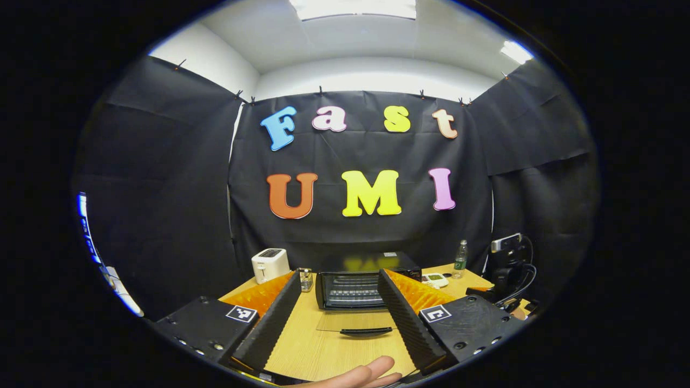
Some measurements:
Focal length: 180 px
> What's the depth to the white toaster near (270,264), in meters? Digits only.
0.594
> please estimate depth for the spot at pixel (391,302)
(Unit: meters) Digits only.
0.101
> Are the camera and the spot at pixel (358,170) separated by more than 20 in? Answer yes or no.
Yes.
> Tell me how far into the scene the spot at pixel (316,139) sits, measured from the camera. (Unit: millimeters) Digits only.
1009
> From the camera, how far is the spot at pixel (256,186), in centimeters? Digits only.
94.8
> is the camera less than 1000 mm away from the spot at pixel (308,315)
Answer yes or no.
Yes.
